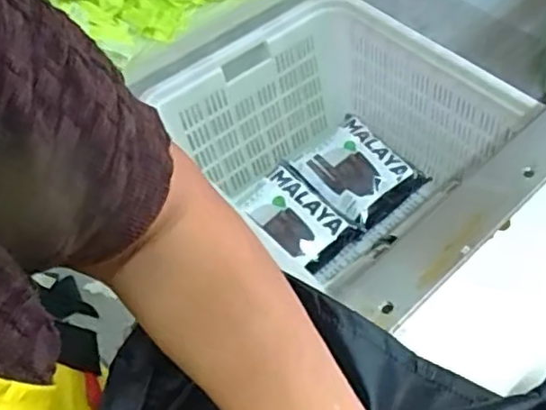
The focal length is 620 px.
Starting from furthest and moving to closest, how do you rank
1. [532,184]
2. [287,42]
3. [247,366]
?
[287,42]
[532,184]
[247,366]

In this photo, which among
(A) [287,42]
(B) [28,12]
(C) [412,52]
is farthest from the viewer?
(A) [287,42]

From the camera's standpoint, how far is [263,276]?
0.346 meters

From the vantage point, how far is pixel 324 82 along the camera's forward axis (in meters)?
1.534

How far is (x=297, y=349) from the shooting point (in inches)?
13.11

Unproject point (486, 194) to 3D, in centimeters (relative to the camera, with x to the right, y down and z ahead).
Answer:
(17.6, -0.9, 49.6)

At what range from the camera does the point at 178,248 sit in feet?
1.083

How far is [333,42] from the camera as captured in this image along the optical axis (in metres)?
1.433

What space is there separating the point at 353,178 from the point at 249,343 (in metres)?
1.144

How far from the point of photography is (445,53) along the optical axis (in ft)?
4.038

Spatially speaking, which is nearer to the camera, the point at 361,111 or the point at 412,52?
the point at 412,52

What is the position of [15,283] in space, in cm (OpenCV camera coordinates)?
(-10.2, 3.1, 26.9)

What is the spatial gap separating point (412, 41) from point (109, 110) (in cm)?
110.1

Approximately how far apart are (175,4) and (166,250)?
181.5 centimetres

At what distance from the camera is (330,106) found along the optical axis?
157.0 cm

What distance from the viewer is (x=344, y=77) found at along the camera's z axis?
4.873ft

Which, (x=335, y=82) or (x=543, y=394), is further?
(x=335, y=82)

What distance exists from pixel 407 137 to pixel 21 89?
130.5 cm

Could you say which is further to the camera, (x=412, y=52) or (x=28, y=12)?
(x=412, y=52)

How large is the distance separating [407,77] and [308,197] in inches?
13.75

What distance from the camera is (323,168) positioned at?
1.471m

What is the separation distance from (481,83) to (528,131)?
2.400ft

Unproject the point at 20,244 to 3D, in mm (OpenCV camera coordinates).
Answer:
(-100, 15, 266)
